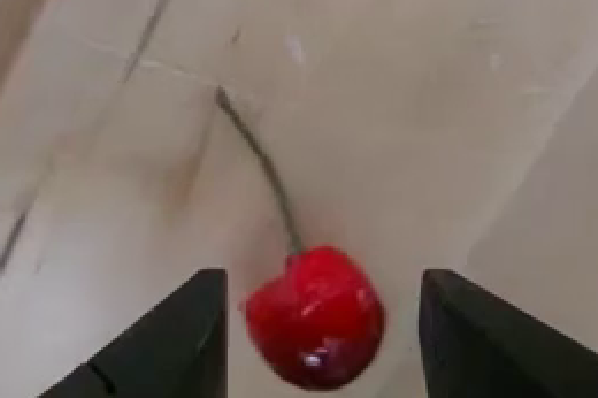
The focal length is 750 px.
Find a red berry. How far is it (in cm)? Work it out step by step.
Pixel: (313, 314)
Edges: (272, 365), (365, 279)
Size in the image = sqrt((365 - 272)**2 + (365 - 279)**2) = 127 px
Real size ~ 2.0 cm
Distance = focal length * real size / size in the image = 750 * 2.0 / 127 = 11.8 cm
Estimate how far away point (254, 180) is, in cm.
12.4
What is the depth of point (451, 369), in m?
0.091
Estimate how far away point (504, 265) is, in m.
0.138
